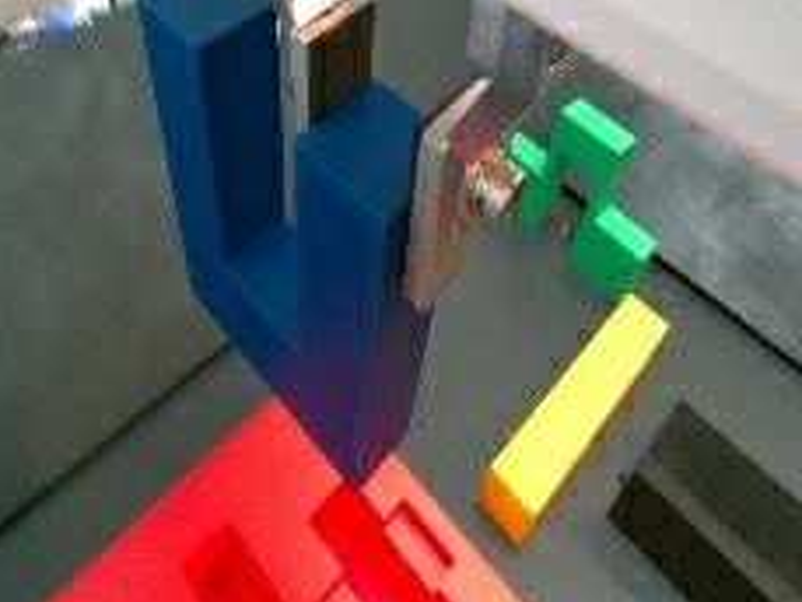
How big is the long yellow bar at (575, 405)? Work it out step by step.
Physical size ≈ 20.2 cm
Opposite edges: (495, 520), (645, 305)
Apparent size = √((645 - 495)² + (520 - 305)²) = 262 px
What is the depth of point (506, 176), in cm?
11.1
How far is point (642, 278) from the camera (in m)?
0.54
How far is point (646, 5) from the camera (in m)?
0.06
